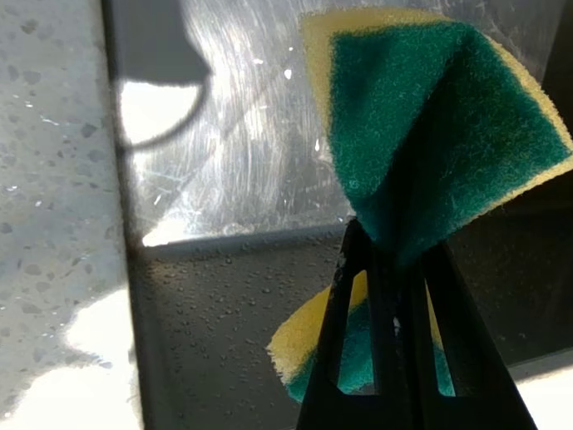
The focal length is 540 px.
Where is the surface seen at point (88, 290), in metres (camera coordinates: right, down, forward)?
(-0.064, 0.025, 0.181)

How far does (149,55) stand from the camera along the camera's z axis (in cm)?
37.5

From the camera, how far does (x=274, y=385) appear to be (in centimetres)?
27.6

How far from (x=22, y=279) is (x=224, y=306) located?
7.22 inches

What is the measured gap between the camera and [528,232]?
0.469m

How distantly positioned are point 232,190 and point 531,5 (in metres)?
0.305

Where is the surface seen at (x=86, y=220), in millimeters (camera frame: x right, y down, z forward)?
(-62, 2, 174)

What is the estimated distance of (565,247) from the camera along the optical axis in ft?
1.447

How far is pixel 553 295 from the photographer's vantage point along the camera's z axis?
368 millimetres

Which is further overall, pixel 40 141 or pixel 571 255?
pixel 571 255

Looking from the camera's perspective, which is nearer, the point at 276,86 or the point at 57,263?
the point at 57,263

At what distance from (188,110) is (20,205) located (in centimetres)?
23.6

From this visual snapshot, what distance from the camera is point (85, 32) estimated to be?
160 mm

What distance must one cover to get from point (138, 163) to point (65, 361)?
22.0 cm

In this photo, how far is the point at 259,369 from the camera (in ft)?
0.949

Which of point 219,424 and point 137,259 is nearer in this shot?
point 219,424

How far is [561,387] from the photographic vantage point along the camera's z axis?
293 mm
